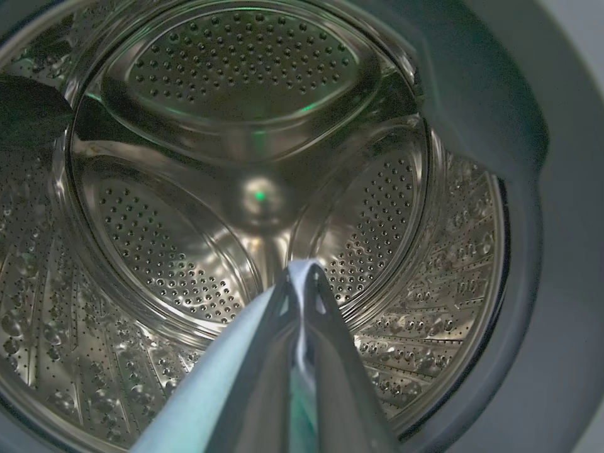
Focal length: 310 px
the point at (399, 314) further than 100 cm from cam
No.
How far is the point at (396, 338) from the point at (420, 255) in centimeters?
11.4 cm.
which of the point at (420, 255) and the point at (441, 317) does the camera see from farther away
The point at (420, 255).
